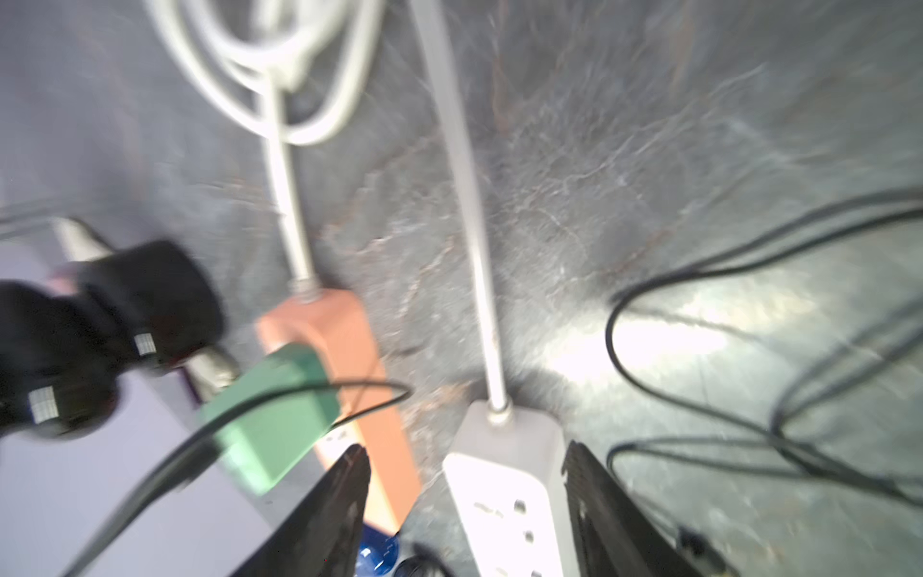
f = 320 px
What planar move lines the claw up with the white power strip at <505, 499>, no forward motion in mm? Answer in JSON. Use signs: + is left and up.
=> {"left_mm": -18, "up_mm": -58}
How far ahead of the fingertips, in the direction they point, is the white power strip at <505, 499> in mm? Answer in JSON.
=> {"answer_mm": 26}
